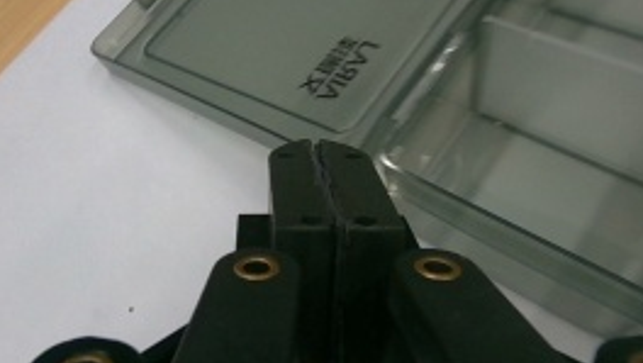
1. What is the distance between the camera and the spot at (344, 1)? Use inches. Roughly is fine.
8 in
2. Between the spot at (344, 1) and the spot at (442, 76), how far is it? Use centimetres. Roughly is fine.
9 cm
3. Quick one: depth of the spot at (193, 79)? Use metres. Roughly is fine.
0.20 m
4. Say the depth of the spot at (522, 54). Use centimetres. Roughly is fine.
14 cm
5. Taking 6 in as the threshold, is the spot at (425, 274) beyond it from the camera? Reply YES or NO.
NO
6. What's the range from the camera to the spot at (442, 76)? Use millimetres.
133 mm
